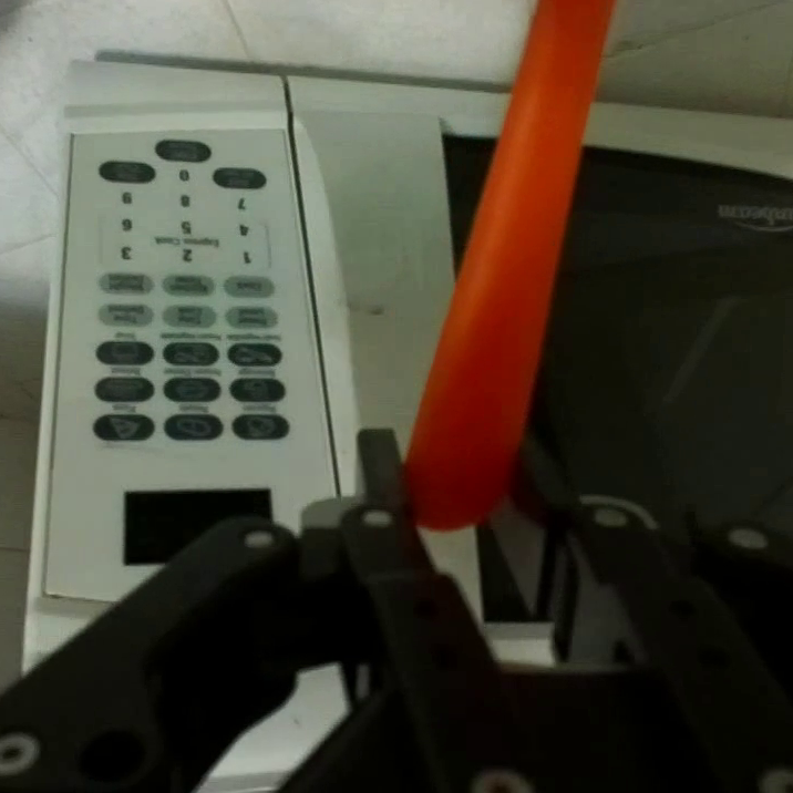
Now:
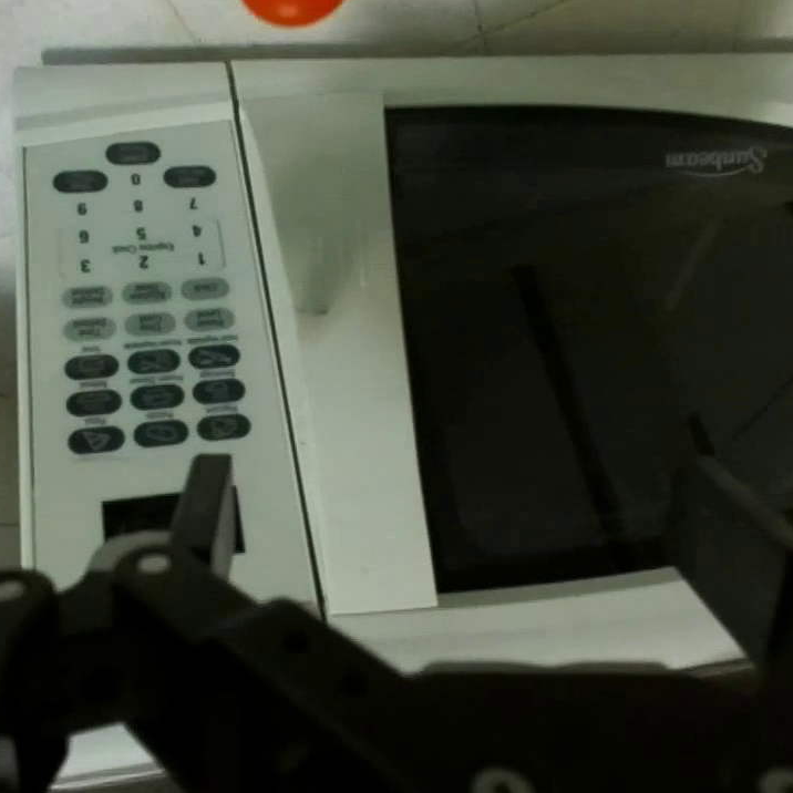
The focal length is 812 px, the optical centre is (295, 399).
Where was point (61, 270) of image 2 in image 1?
[100, 255]
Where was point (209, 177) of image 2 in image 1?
[259, 181]
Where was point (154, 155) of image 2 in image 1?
[204, 155]
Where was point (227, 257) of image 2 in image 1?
[273, 258]
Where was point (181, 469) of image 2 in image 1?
[212, 468]
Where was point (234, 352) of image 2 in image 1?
[275, 352]
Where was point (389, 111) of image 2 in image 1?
[447, 137]
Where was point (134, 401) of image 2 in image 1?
[167, 391]
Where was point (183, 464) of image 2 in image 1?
[215, 462]
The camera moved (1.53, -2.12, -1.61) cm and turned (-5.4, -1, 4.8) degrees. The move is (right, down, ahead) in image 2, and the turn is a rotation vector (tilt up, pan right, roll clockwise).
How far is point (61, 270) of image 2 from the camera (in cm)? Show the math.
In image 1: (100, 255)
Lens distortion: small
Corrected for the turn = (100, 255) rotated by (5.4, 1, -4.8) degrees = (96, 192)
Disparity in y = 192 - 270 = -78 px
Pixels from centre = 192 - 399 = -207 px
Depth = (focal length × move down - pixels from centre × move ahead) / disparity = (812 × (-2.12) - (-207) × (-1.61)) / (-78) = (-1721.44 - 333.27) / (-78) = -2054.71 / (-78) = 26.3 cm
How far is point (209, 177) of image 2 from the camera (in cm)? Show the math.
In image 1: (259, 181)
Lens distortion: small
Corrected for the turn = (259, 181) rotated by (5.4, 1, -4.8) degrees = (250, 100)
Disparity in y = 100 - 177 = -77 px
Pixels from centre = 100 - 399 = -299 px
Depth = (focal length × move down - pixels from centre × move ahead) / disparity = (812 × (-2.12) - (-299) × (-1.61)) / (-77) = (-1721.44 - 481.39) / (-77) = -2202.83 / (-77) = 28.6 cm
